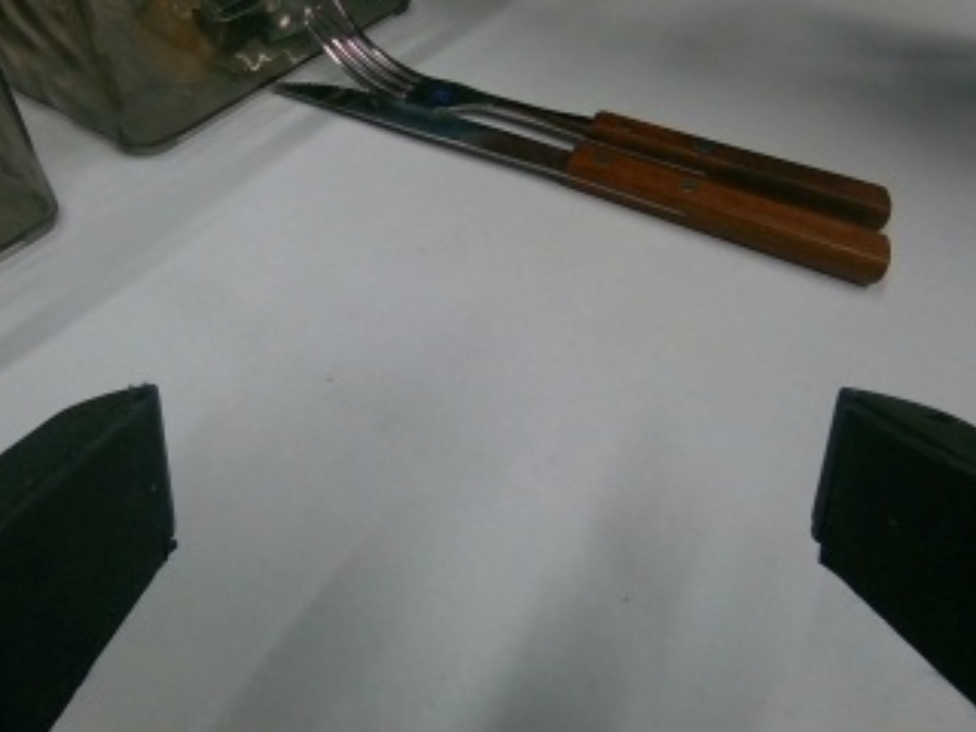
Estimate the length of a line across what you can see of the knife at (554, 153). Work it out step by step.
Real size ≈ 18.2 cm
Endpoints: (355, 88), (888, 264)
Size in the image = √((888 - 355)² + (264 - 88)²) = 561 px
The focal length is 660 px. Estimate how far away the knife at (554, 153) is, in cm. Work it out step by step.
Depth = focal length · real size / size in the image = 660 · 18.2 / 561 = 21.4 cm
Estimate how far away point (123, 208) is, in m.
0.193
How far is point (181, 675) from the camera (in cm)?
11.9
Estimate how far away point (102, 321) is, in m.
0.167
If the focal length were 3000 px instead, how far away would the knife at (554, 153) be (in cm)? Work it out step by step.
Depth = focal length · real size / size in the image = 3000 · 18.2 / 561 = 97.3 cm
